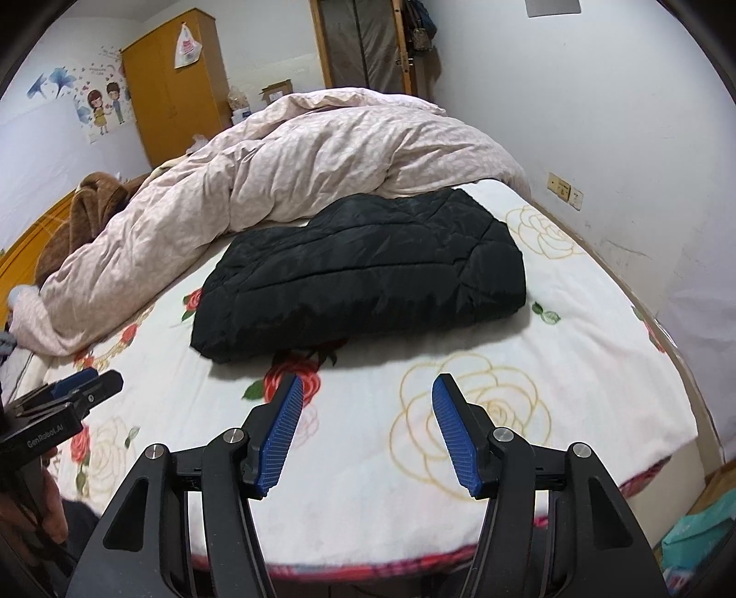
Would you say the spot at 431,324 sits under 30 inches away from the camera?
A. Yes
B. No
A. Yes
Can you measure the spot at 438,154 to the spot at 548,476?
A. 109.1 inches
B. 69.0 inches
C. 43.7 inches
D. 27.6 inches
D. 27.6 inches
From the camera's point of view, is the spot at 216,335 more than 24 inches away?
A. Yes
B. No
B. No
Estimate the camera's range to the spot at 186,486.
A. 1.2 inches
B. 2.4 inches
C. 0.6 inches
D. 0.3 inches
B. 2.4 inches
Tell me which of the spot at 139,370 and the spot at 438,154 sits nearer to the lens.
A. the spot at 438,154
B. the spot at 139,370
B. the spot at 139,370
If you stretched a string from the spot at 431,324 straight to the spot at 139,370, how long would it be?
A. 21.8 inches
B. 47.3 inches
C. 102.6 inches
D. 10.1 inches
A. 21.8 inches
